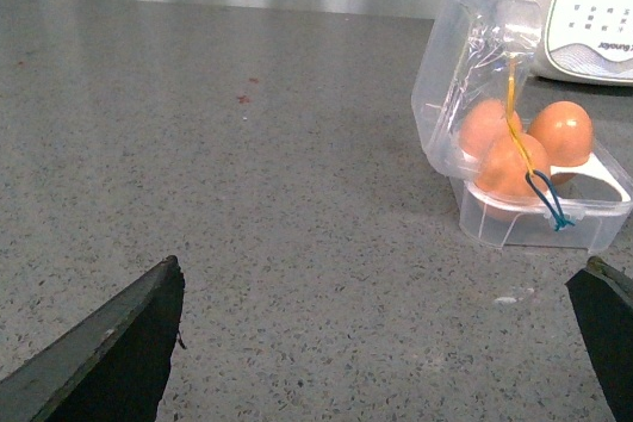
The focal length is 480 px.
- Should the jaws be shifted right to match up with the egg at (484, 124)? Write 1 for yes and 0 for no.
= 1
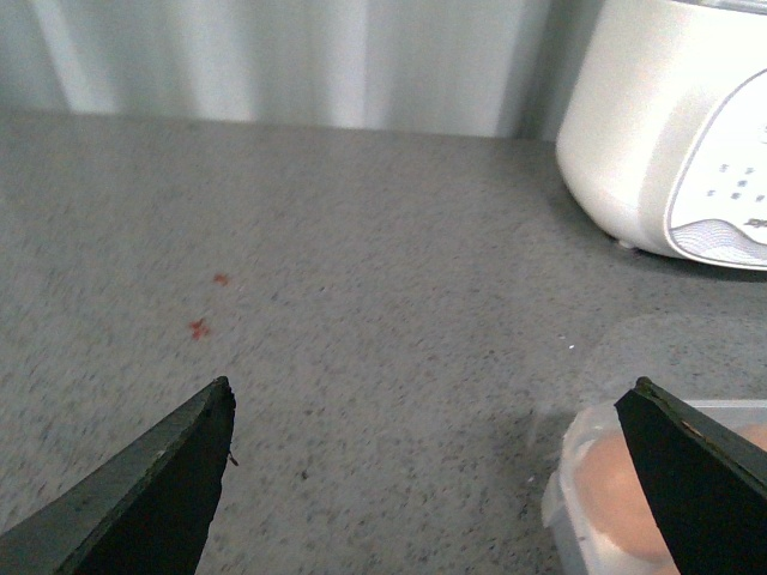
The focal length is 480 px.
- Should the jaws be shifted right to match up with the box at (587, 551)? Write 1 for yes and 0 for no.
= 1
